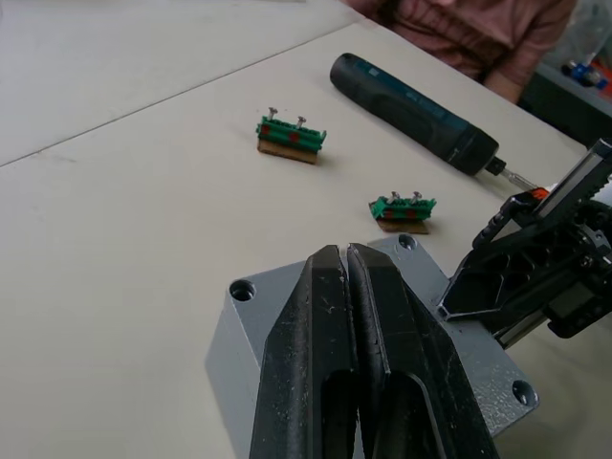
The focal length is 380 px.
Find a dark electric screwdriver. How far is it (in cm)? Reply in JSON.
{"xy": [455, 141], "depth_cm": 32.9}
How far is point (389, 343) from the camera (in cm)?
6.1
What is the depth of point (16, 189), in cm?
18.0
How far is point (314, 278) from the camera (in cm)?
7.5
